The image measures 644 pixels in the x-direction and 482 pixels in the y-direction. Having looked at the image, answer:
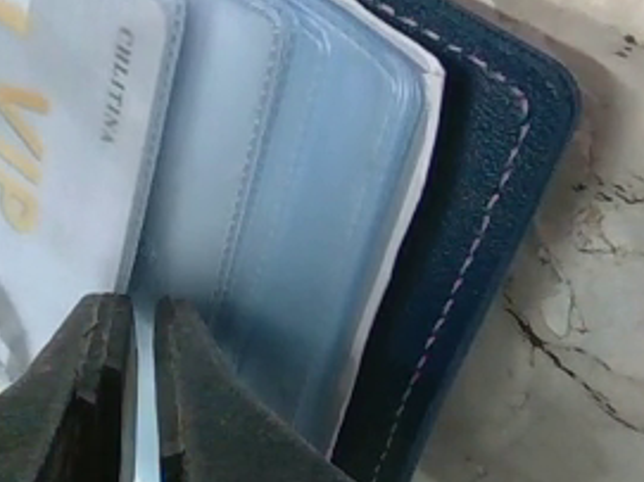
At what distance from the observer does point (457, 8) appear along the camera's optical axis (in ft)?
0.36

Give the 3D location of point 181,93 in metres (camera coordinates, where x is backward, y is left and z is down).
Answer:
(-0.129, 0.018, -0.019)

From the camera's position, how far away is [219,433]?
0.09 meters

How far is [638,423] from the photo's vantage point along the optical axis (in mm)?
122

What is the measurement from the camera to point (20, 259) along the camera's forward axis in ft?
0.52

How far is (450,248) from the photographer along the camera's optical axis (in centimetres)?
11.6

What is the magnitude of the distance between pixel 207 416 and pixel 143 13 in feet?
0.18

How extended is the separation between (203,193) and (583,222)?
48 mm

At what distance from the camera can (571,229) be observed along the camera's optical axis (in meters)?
0.12

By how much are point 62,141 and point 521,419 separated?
0.07 m

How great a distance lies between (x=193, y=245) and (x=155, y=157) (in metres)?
0.01

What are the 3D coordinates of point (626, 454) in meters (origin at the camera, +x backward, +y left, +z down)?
(-0.125, -0.034, 0.024)

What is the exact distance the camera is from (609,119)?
4.29 inches

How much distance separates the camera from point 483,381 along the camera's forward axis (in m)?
0.13

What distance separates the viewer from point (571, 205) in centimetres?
11.5

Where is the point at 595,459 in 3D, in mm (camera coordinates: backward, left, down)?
(-127, -31, 25)
